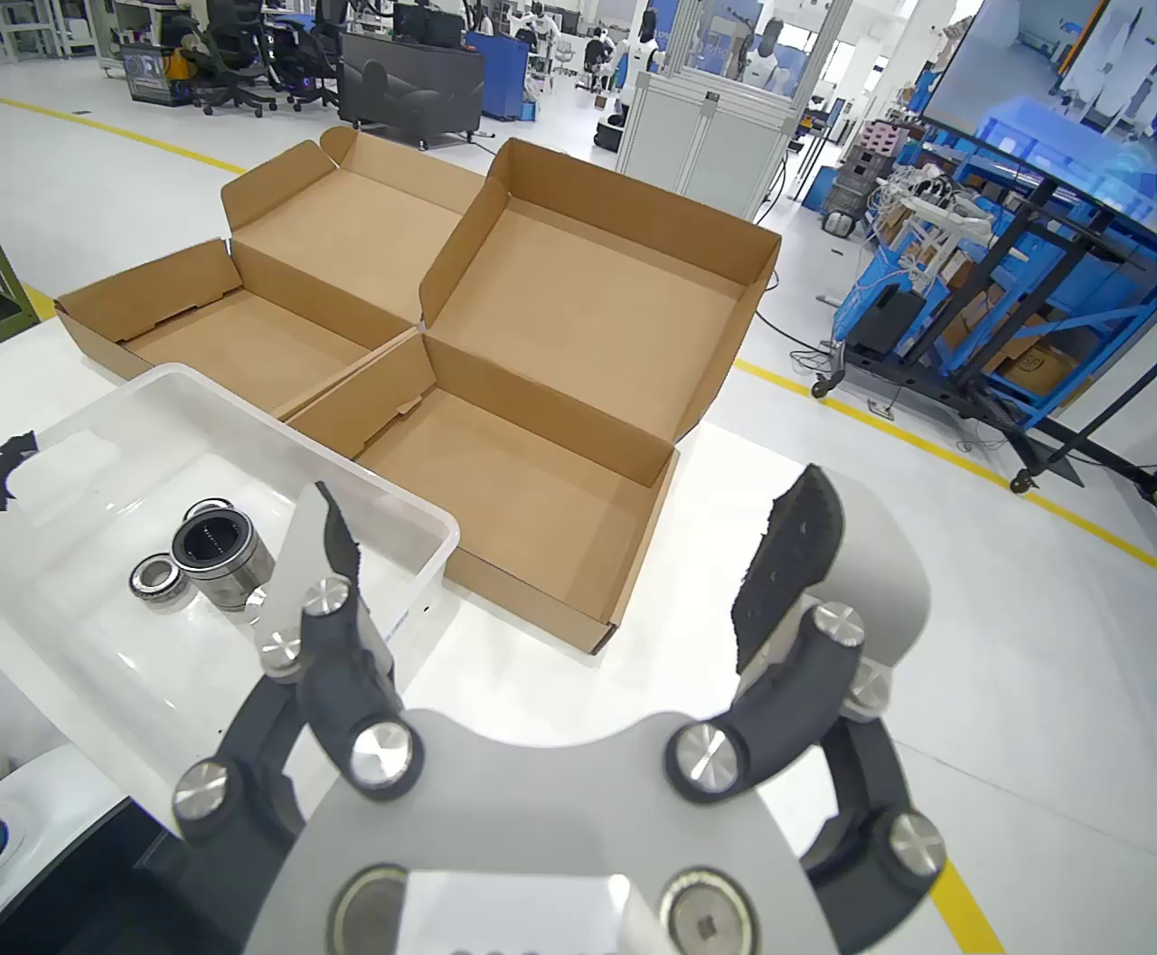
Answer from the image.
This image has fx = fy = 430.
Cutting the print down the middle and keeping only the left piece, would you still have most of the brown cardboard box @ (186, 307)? Yes
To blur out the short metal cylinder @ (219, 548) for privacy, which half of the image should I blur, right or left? Left
